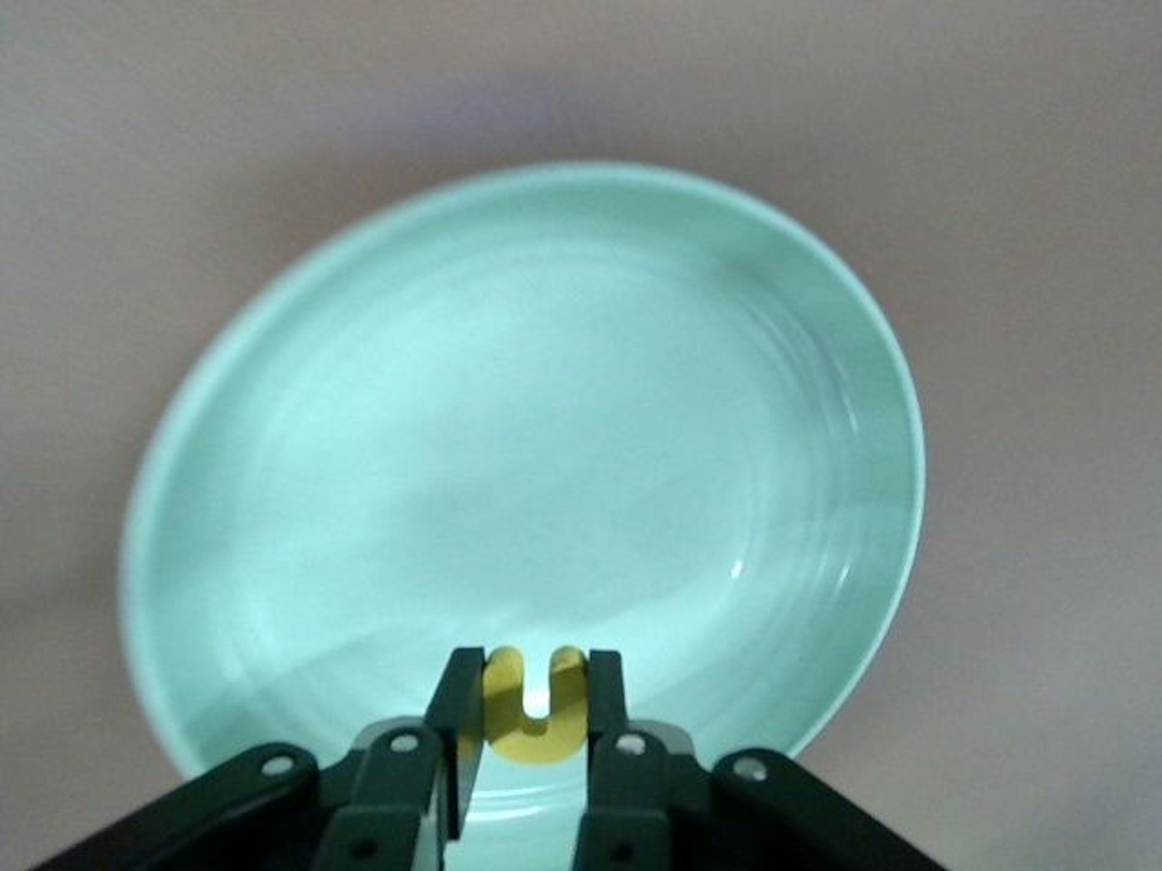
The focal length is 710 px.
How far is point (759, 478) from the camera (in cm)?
20.4
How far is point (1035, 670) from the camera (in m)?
0.289
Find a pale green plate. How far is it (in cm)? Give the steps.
Location: (587, 407)
Opposite edges: (140, 474), (921, 455)
Size in pixels = √((921 − 140)² + (474 − 455)²) = 781 px
Actual size ≈ 18.6 cm
Distance from the camera = focal length × actual size ÷ size in pixels = 710 × 18.6 ÷ 781 = 16.9 cm
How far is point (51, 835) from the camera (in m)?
0.182
